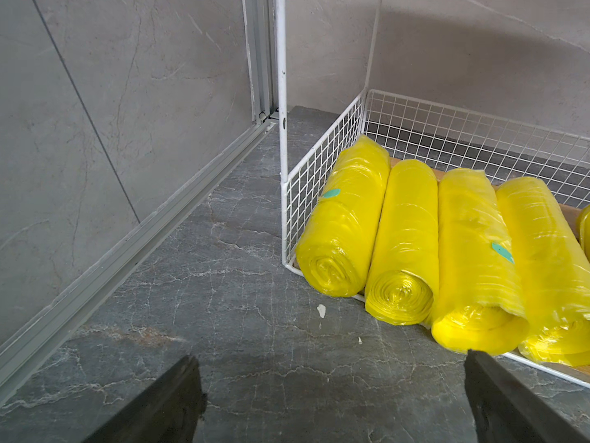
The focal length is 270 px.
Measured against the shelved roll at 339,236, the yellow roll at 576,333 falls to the right in the image.
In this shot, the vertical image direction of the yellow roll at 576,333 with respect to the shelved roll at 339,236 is down.
